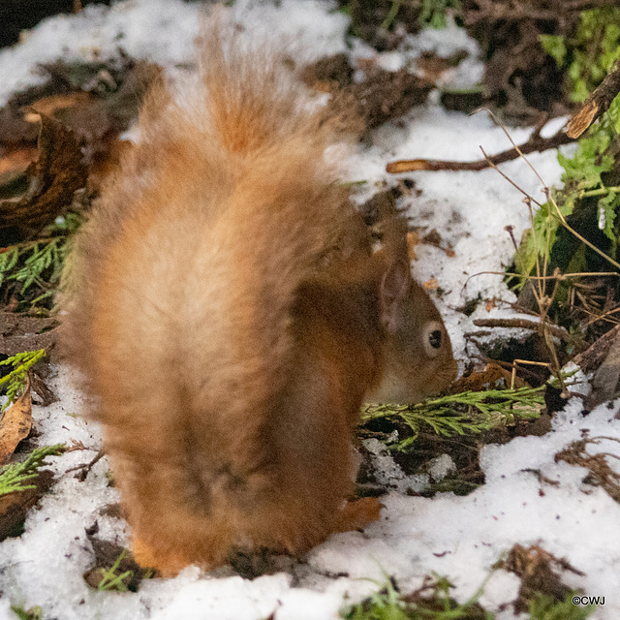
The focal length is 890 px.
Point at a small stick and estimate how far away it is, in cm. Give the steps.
Position in the image: (484, 162)
Edge pixels: (387, 171), (572, 140)
Apparent size = √((572 − 387)² + (171 − 140)²) = 188 px
Actual size ≈ 8.0 cm
Distance = focal length × actual size / apparent size = 890 × 8.0 / 188 = 37.9 cm
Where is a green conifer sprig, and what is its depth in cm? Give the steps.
Position in the image: (464, 412)
Edge pixels: (363, 419), (543, 404)
Apparent size = √((543 − 363)² + (419 − 404)²) = 181 px
Actual size ≈ 6.6 cm
Distance = focal length × actual size / apparent size = 890 × 6.6 / 181 = 32.5 cm
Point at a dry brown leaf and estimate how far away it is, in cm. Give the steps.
Position in the image: (487, 380)
Edge pixels: (450, 387), (519, 377)
Apparent size = √((519 − 450)² + (387 − 377)²) = 70 px
Actual size ≈ 2.7 cm
Distance = focal length × actual size / apparent size = 890 × 2.7 / 70 = 34.3 cm
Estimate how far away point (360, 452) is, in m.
0.33
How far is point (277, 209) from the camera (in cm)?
24.8
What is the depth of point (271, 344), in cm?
24.4
